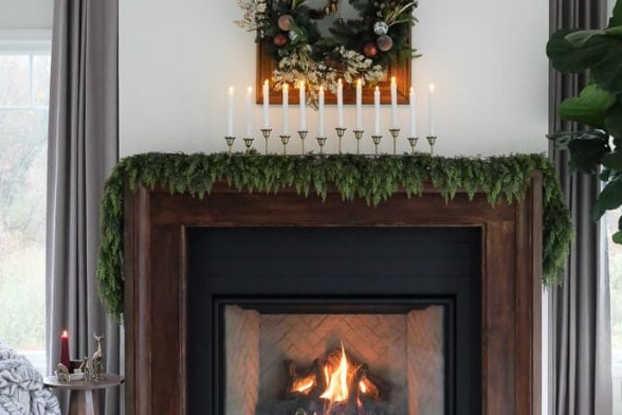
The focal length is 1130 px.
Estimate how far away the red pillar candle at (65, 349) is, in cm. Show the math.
Opposite edges: (65, 329), (65, 367)
Actual size ≈ 15.9 cm
Size in the image = 367 − 329 = 38 px
Distance = focal length × actual size ÷ size in the image = 1130 × 15.9 ÷ 38 = 472.8 cm
